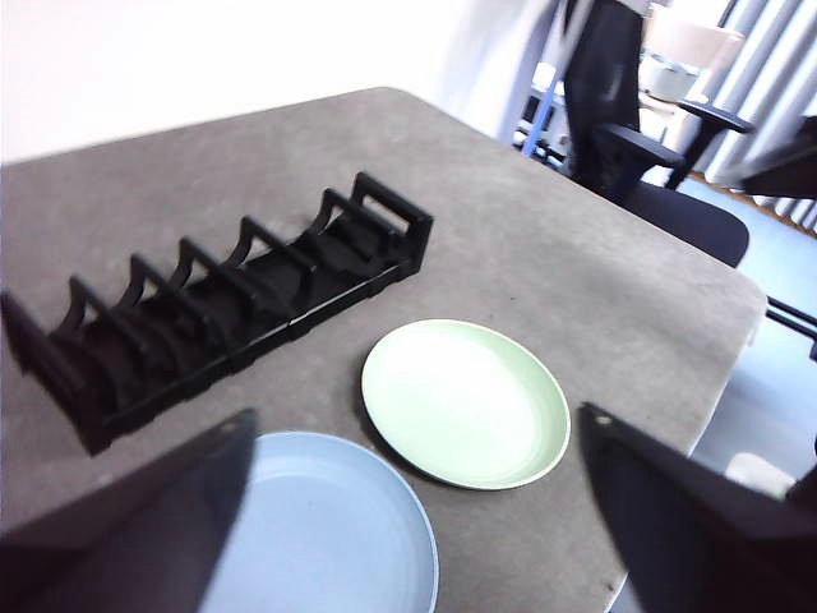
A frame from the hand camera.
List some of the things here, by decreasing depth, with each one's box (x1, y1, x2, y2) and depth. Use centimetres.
black office chair: [564, 0, 752, 267]; 157.3 cm
light green plate: [363, 319, 569, 489]; 56.0 cm
black dish rack: [0, 172, 433, 455]; 46.9 cm
light blue plate: [200, 432, 439, 613]; 43.5 cm

